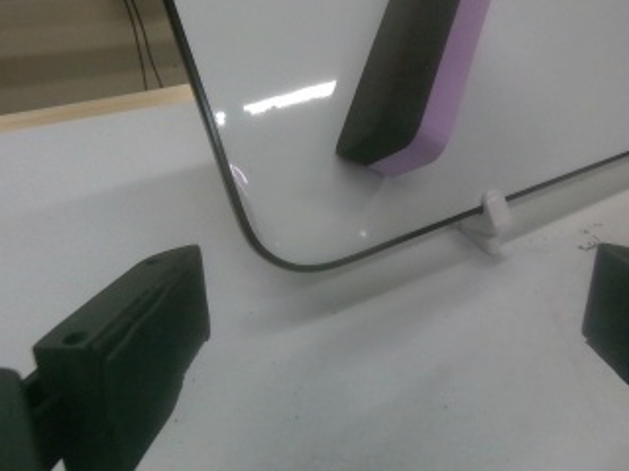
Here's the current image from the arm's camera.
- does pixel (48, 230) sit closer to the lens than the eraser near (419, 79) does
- nope
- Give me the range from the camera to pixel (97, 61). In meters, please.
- 1.250 meters
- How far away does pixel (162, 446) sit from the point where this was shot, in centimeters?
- 16.2 centimeters
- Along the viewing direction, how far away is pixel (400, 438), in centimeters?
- 15.7 centimeters
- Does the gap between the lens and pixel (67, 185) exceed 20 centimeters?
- yep
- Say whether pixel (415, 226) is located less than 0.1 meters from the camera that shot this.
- nope
